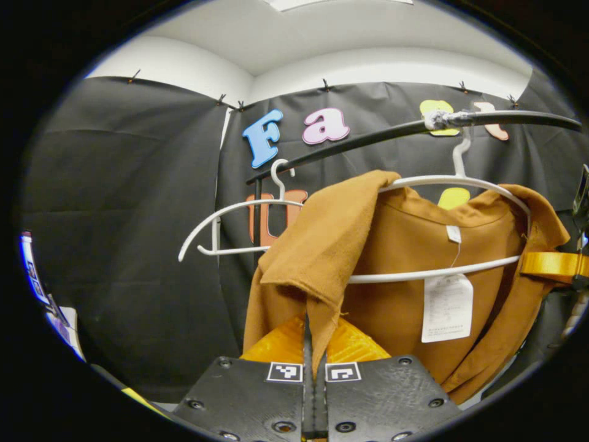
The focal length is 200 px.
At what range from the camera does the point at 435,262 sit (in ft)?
0.463

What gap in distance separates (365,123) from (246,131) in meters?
0.644

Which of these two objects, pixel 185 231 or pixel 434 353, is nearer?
pixel 434 353

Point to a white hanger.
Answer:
[454, 179]

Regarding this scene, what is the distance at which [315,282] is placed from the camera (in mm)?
100

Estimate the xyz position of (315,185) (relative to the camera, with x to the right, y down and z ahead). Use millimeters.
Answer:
(86, -174, 821)

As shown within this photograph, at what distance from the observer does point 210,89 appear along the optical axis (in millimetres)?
1245

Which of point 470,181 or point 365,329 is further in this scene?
point 365,329

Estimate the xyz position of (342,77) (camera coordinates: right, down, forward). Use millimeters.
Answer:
(247, -961, 827)

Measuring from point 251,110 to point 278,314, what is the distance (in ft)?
4.057

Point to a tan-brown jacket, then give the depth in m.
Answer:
(409,264), 0.149 m

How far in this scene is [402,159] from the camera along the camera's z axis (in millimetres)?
659

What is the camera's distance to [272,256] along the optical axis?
0.144m

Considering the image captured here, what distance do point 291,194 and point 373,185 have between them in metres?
0.715

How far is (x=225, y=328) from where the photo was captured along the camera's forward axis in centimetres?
89.4

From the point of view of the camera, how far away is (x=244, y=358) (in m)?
0.070

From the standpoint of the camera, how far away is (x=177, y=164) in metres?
0.789

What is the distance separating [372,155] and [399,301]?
72.0cm
